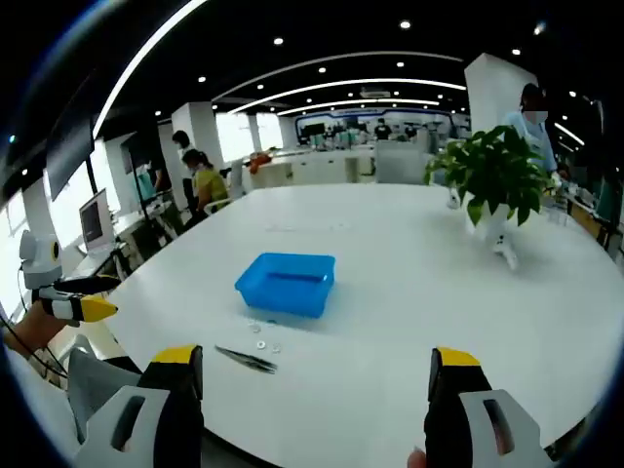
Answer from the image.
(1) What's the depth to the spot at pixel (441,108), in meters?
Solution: 3.731 m
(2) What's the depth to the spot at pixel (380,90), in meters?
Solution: 3.870 m
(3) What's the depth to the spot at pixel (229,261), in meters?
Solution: 0.512 m
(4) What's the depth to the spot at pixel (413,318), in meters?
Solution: 0.309 m
